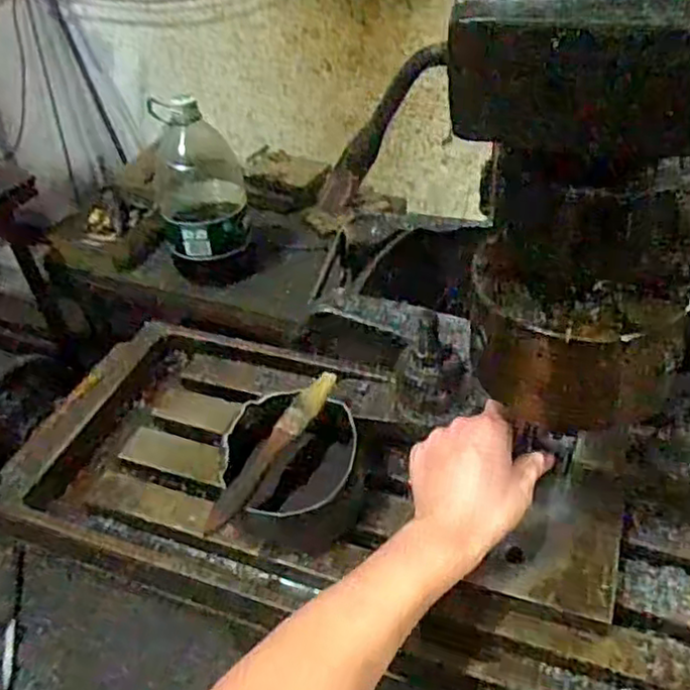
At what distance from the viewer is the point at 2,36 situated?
1937 millimetres

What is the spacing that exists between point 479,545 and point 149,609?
0.28m

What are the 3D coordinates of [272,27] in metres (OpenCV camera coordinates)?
(-0.176, -0.775, 1.724)

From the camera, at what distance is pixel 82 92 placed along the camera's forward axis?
6.812 feet

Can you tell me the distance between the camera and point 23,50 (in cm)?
198.6

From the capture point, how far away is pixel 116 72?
2.00 metres

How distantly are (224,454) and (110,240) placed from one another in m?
1.23

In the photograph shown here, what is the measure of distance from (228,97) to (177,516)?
62.45 inches

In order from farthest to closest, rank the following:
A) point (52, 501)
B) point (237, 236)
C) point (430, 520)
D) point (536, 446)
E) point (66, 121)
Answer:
point (66, 121) → point (237, 236) → point (52, 501) → point (536, 446) → point (430, 520)

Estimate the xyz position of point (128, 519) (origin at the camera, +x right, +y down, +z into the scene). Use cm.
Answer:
(-17.1, 13.8, 55.9)

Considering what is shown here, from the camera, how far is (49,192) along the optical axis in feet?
7.13

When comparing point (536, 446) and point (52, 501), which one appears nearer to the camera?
point (536, 446)

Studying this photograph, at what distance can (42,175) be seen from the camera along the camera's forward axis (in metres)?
2.13

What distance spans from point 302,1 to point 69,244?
0.79m

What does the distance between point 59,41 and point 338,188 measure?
98.7 centimetres

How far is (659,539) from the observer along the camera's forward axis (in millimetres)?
492

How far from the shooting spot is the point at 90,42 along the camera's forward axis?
6.440 ft

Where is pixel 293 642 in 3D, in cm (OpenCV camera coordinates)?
(-2.5, 14.2, 33.7)

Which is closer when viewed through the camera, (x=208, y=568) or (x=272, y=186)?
(x=208, y=568)

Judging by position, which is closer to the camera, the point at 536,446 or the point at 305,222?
the point at 536,446

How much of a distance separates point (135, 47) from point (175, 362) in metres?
1.54

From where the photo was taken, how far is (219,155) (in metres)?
1.42

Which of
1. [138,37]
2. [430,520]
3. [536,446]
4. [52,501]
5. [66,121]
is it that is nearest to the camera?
[430,520]
